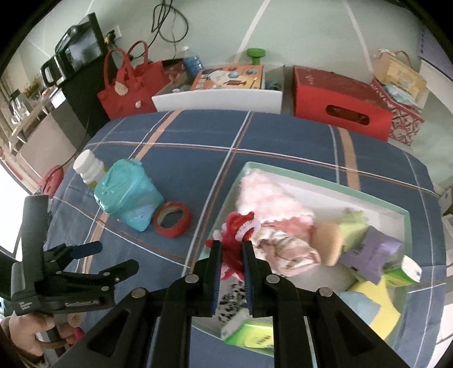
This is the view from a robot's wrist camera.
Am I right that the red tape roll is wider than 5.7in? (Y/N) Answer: N.
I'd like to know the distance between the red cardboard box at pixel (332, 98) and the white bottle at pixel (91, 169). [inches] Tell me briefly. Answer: 23.9in or so.
